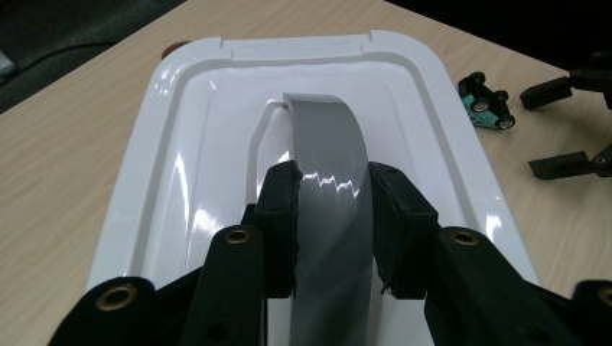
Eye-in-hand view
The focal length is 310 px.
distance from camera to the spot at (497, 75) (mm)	364
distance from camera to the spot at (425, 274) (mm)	82
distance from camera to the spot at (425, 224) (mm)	78
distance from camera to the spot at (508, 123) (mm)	304
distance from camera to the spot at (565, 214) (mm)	275
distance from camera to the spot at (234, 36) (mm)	405
